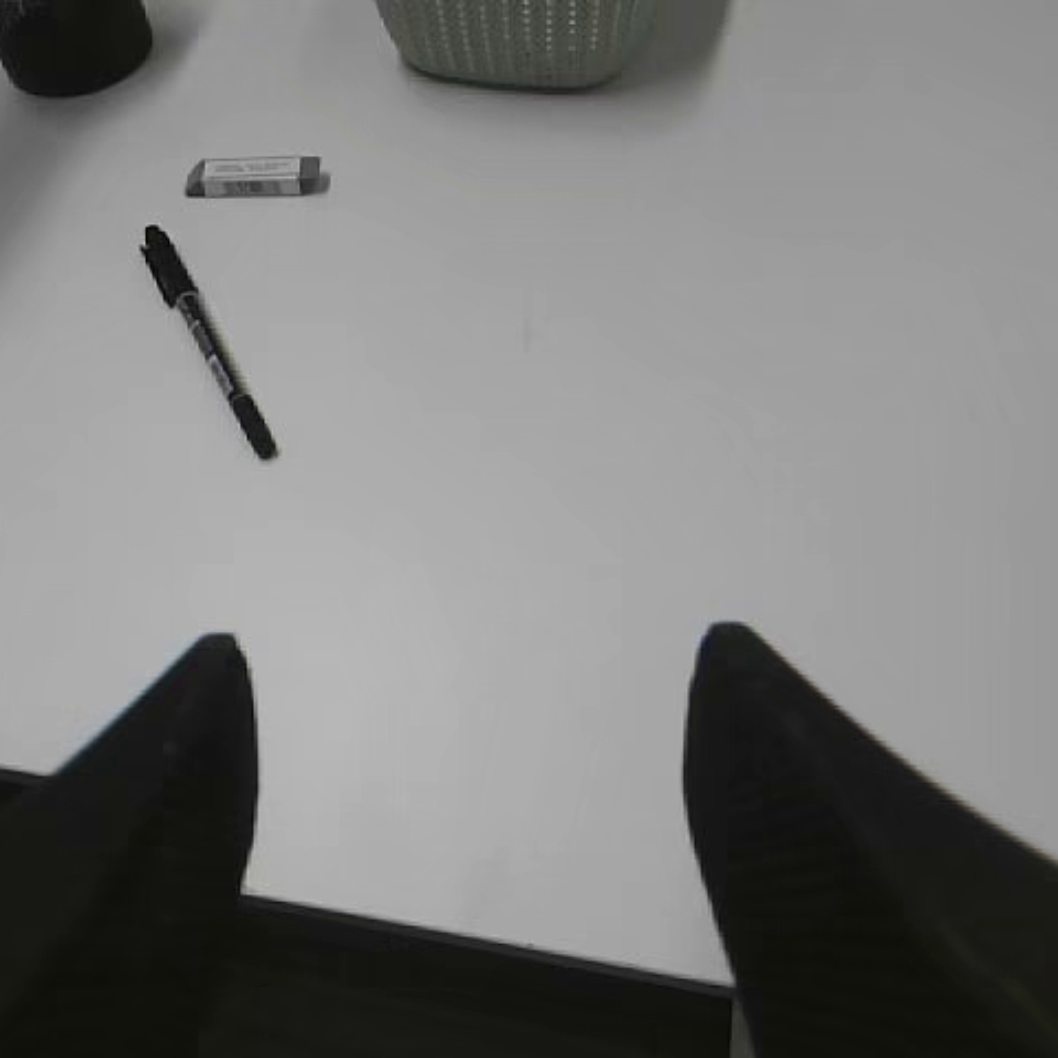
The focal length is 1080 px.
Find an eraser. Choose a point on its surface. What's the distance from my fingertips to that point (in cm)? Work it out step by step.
Where the fingertips would meet: at (474, 716), depth ≈ 12.1 cm
Eraser: at (219, 177), depth ≈ 49.4 cm
Forward = object depth - fingertip depth = 49.4 - 12.1 = 37.3 cm
Right of the fingertips ≈ -11.9 cm
Down from the fingertips ≈ -16.7 cm
Straight-line distance = √(forward² + right² + down²) = √(37.3² + (-11.9)² + (-16.7)²) = 42.6 cm
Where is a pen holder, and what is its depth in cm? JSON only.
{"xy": [56, 45], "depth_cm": 52.5}
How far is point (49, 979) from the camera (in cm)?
6.6
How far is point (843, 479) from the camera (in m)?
0.40
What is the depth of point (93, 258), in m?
0.48
